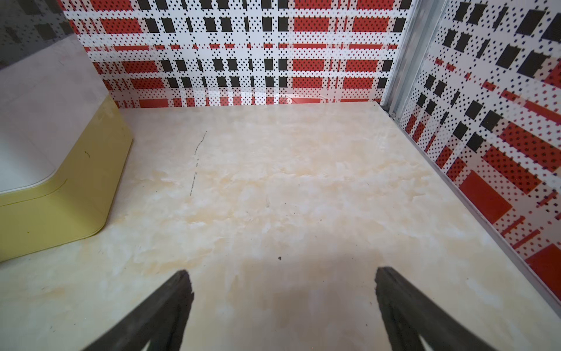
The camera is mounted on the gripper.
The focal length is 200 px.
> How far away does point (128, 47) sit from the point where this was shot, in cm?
Close to 39.5 centimeters.
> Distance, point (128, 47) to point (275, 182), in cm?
~40.8 centimeters
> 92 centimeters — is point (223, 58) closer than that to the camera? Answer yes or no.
Yes.
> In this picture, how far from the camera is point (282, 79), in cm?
44.7 centimeters, roughly.
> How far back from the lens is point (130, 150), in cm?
That's 32.1 centimeters.
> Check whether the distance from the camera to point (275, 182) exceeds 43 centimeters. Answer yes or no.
No.
